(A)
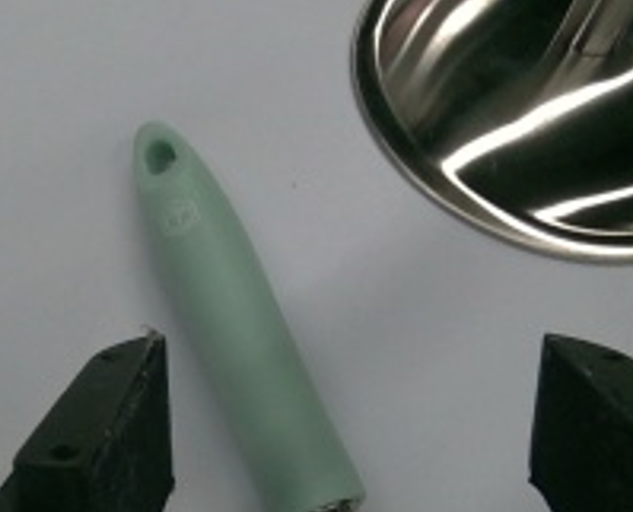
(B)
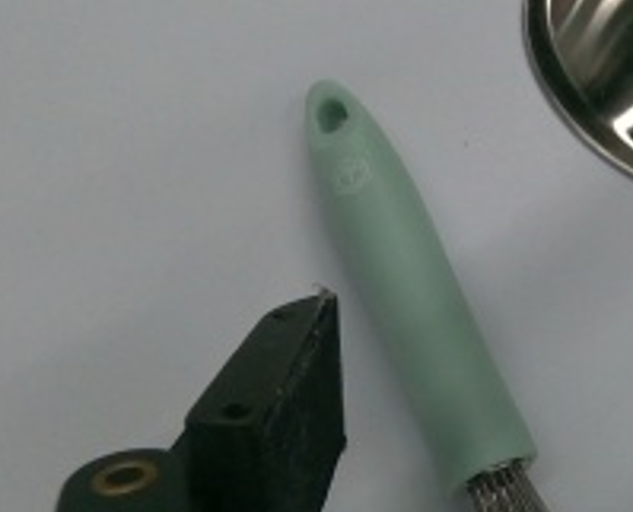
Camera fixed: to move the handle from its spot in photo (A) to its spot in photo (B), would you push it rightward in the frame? Yes.
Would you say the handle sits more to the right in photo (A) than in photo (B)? No.
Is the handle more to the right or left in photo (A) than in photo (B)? Left.
